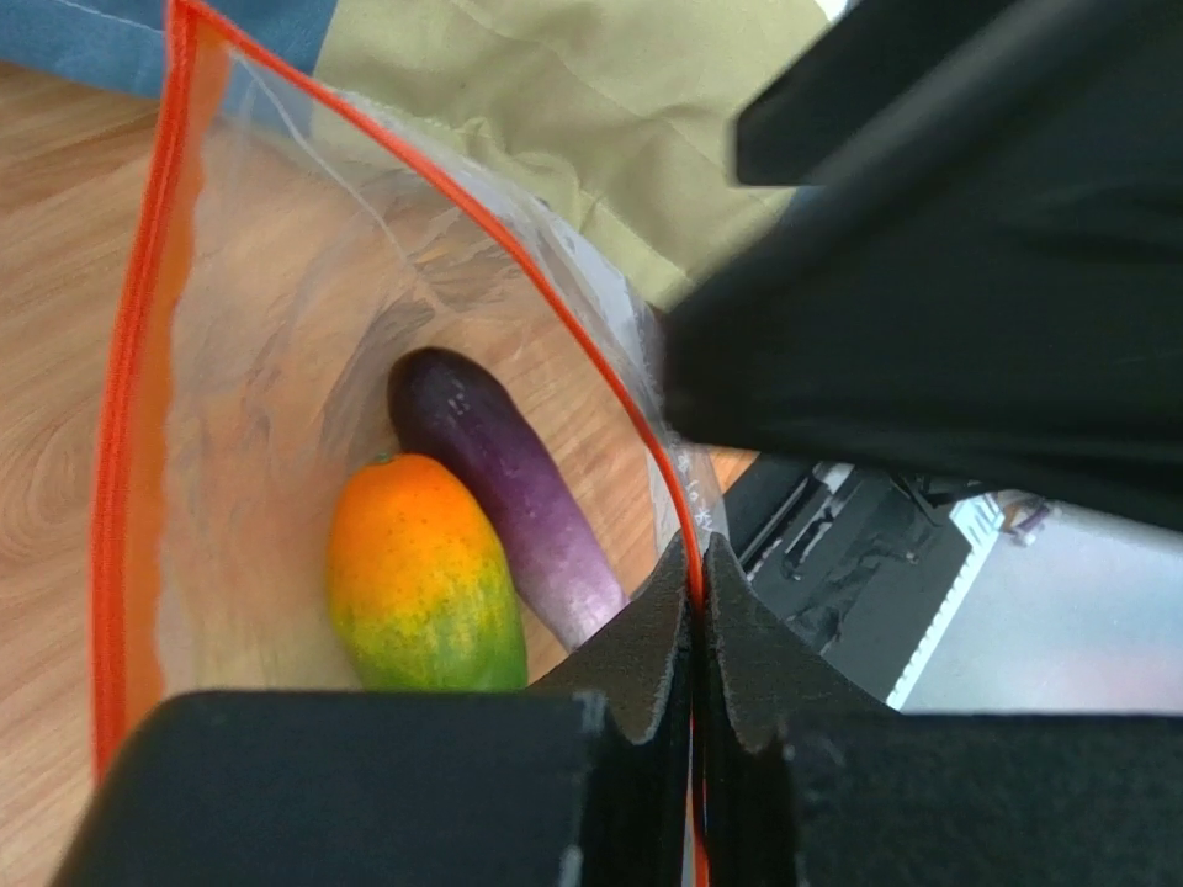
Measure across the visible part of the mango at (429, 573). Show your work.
Actual size ≈ 5.8 cm
Opposite edges: (327, 578), (508, 570)
Apparent size = √((508 - 327)² + (578 - 570)²) = 181 px
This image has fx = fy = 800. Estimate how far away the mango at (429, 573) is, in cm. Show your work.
Distance = focal length × actual size / apparent size = 800 × 5.8 / 181 = 25.6 cm
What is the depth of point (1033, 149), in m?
0.06
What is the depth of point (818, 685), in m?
0.08
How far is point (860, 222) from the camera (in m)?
0.06
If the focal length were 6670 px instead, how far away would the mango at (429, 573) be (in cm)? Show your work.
Distance = focal length × actual size / apparent size = 6670 × 5.8 / 181 = 213.7 cm
